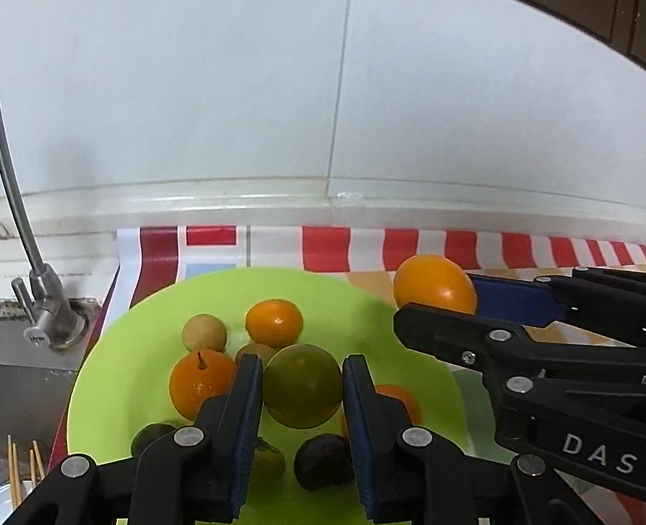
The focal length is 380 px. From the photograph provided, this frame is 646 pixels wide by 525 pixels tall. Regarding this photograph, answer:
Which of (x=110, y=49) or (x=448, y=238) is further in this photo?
(x=448, y=238)

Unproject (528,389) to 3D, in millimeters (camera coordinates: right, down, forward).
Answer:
(51, 31, 80)

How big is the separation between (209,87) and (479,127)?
0.233 metres

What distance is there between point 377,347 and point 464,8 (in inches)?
10.59

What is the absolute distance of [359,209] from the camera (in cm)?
32.5

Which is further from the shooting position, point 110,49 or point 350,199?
point 350,199

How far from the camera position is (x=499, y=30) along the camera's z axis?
0.255 metres

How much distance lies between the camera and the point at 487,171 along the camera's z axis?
0.342 meters

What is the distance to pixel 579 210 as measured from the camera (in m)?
0.387

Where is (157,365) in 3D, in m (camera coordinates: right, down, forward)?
(-0.098, 0.062, 0.207)

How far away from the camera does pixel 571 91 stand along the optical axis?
0.979 ft

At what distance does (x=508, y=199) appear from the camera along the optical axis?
1.191ft

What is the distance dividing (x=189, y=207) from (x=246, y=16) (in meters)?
0.156

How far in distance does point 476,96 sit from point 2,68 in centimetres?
39.6

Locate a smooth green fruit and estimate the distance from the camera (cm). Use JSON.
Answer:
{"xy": [302, 384], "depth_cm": 11.0}

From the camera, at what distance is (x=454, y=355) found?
12.1 cm

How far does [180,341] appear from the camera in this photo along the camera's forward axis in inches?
8.85

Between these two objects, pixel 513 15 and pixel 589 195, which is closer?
pixel 513 15
